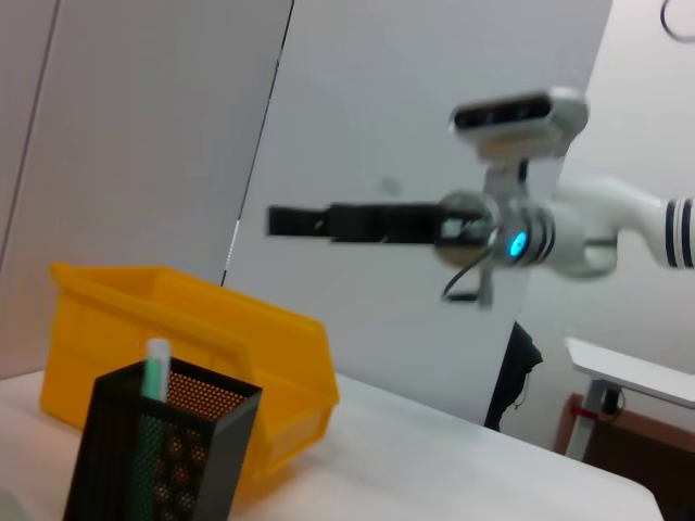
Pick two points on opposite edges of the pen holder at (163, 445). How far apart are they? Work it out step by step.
Real span ~ 9.3 cm
Edges: (85, 424), (243, 461)
Apparent span = sqrt((243 - 85)**2 + (461 - 424)**2) = 162 px
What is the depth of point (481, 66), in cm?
84.1
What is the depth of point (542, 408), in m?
2.60
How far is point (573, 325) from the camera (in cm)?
255.9
